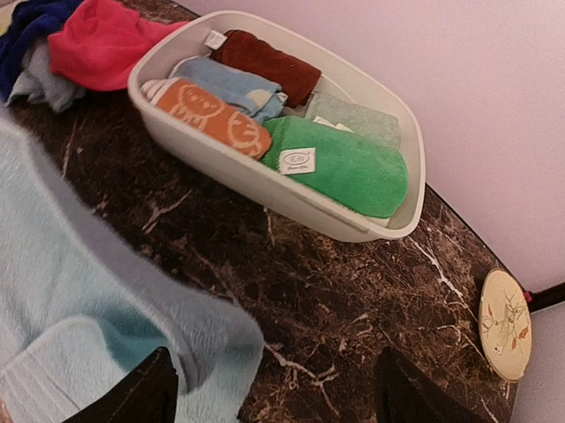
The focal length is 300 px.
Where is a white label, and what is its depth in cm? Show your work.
Position in the image: (298, 160)
Edge pixels: (279, 162), (315, 160)
Span in the image = sqrt((315 - 279)^2 + (162 - 160)^2) = 36 px
Real span: about 3.6 cm
Distance = focal length * real span / span in the image = 300 * 3.6 / 36 = 30.0 cm
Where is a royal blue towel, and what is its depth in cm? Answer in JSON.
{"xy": [49, 19], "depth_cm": 25.1}
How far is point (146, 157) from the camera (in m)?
0.313
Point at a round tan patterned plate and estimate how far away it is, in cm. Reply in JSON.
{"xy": [505, 323], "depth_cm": 39.3}
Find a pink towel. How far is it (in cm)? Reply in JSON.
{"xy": [104, 37], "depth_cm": 28.7}
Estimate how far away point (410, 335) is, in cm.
33.0
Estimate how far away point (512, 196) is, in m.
0.419
